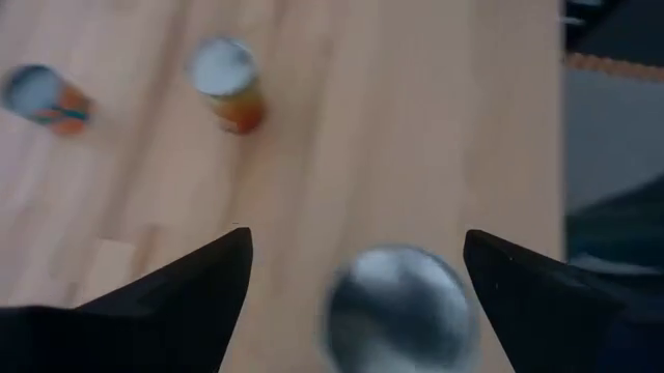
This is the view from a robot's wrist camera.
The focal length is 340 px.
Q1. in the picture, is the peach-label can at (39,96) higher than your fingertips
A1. yes

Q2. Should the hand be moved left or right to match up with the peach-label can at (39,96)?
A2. left

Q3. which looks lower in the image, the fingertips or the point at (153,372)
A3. the point at (153,372)

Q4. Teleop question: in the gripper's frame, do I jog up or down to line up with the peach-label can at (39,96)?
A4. up

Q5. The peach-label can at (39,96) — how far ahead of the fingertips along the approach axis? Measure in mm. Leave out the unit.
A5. 289

